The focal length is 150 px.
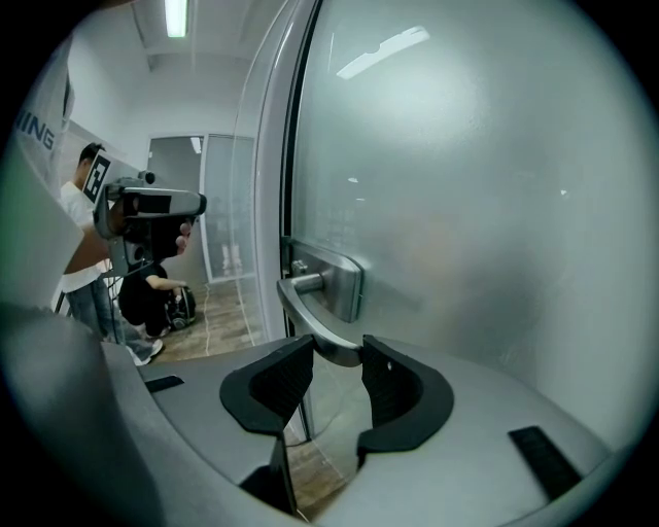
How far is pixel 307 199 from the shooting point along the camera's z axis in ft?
0.710

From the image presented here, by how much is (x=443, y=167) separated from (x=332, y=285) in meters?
0.150

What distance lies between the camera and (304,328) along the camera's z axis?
11.0 cm

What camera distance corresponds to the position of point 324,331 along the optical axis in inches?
4.04

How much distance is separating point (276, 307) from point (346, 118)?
30.7cm

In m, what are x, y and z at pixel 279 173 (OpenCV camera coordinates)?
(-0.083, -0.142, 0.223)

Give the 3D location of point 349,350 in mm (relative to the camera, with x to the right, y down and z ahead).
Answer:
(12, 60, 95)

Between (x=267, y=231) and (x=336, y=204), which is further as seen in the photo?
(x=267, y=231)

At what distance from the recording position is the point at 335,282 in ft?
0.560

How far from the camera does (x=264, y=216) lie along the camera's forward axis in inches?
9.46

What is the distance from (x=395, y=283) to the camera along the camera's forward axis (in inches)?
5.06

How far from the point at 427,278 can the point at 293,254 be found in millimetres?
185

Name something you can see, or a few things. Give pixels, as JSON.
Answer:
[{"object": "door handle", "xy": [315, 321]}]

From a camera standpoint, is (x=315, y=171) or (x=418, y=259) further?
(x=315, y=171)

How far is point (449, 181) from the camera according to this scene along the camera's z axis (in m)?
0.084

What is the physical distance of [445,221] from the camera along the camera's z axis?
0.091 meters

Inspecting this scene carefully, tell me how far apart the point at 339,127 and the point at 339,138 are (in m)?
0.017

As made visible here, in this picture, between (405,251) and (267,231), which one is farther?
(267,231)
